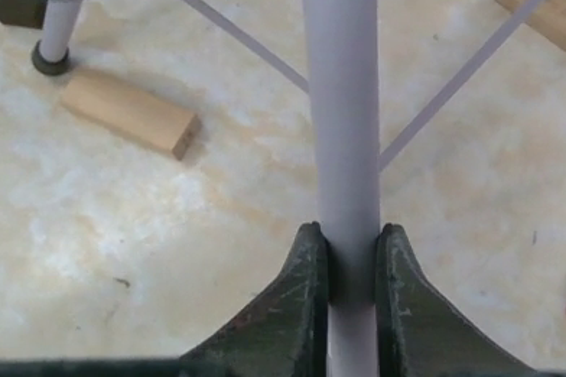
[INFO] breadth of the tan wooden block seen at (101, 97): 2.7 cm
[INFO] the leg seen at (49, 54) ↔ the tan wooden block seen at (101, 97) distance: 4.4 cm
